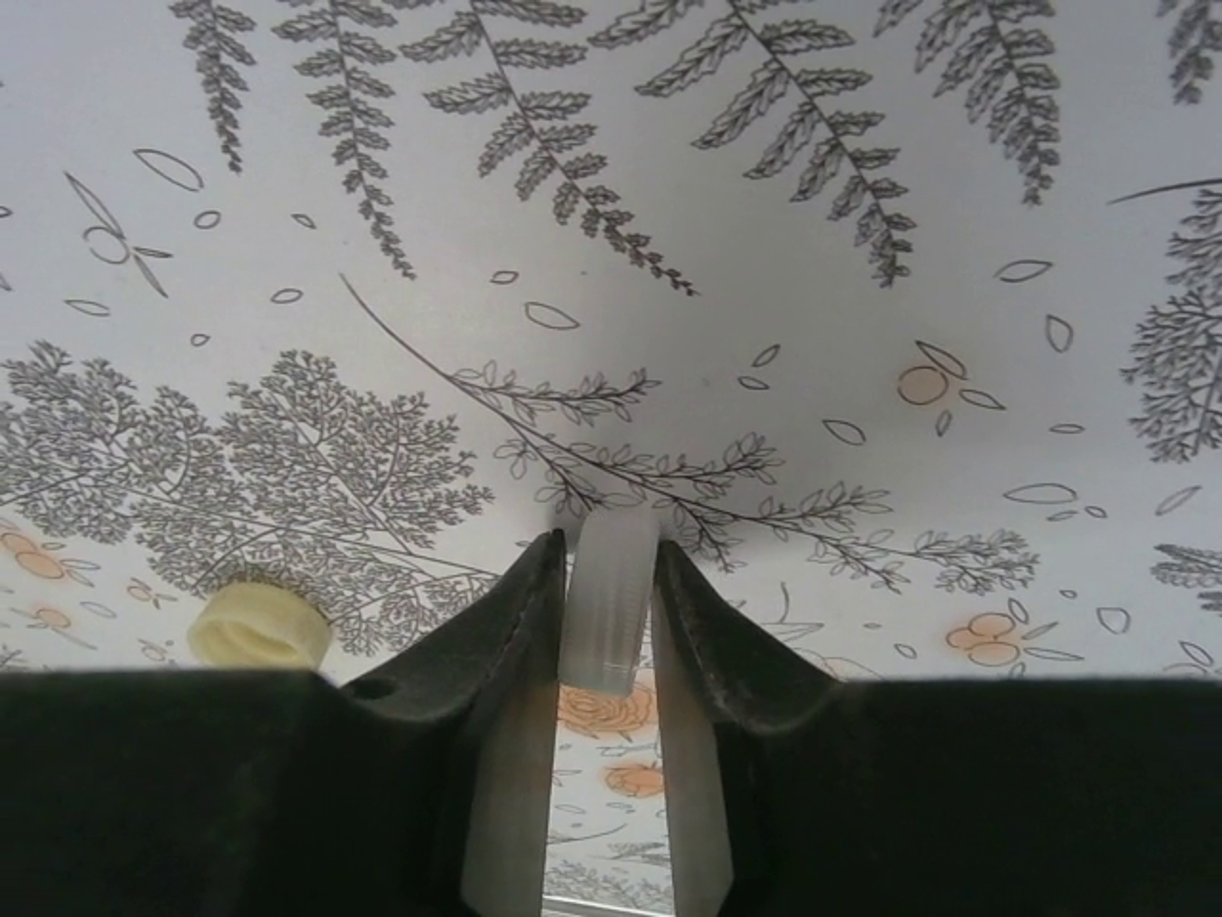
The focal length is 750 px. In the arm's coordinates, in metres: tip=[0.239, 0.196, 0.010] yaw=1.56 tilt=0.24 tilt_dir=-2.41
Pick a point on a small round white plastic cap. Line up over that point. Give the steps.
Small round white plastic cap: at (611, 608)
Going straight down, the gripper lands at: (606, 552)
Error right in the picture ≈ 0.004 m
Error up in the picture ≈ 0.001 m
Picture right, in the arm's axes = (cos(yaw), sin(yaw)) = (cos(1.56), sin(1.56)) = (0.011, 1.000)
Picture up, in the arm's axes = (-sin(yaw), cos(yaw)) = (-1.000, 0.011)
Move = error right × picture right + error up × picture up = 0.004 × (0.011, 1.000) + 0.001 × (-1.000, 0.011) = (-0.001, 0.004) m
Target = tip + move = (0.239, 0.196) + (-0.001, 0.004) = (0.238, 0.200) m
Distance to move = √((-0.001)² + 0.004²) = 0.004 m
Lined up before the move (within 0.02 m)? 0.004 < 0.02, so yes
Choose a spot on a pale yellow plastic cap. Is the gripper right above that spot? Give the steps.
Pale yellow plastic cap: at (258, 623)
Going straight down, the gripper lands at: (606, 552)
Error right in the picture ≈ -0.079 m
Error up in the picture ≈ -0.029 m
Picture right, in the arm's axes = (cos(yaw), sin(yaw)) = (cos(1.56), sin(1.56)) = (0.011, 1.000)
Picture up, in the arm's axes = (-sin(yaw), cos(yaw)) = (-1.000, 0.011)
Move = error right × picture right + error up × picture up = -0.079 × (0.011, 1.000) + (-0.029) × (-1.000, 0.011) = (0.028, -0.079) m
Target = tip + move = (0.239, 0.196) + (0.028, -0.079) = (0.267, 0.117) m
Distance to move = √(0.028² + (-0.079)²) = 0.084 m
Lined up (within 0.02 m)? 0.084 ≥ 0.02, so no
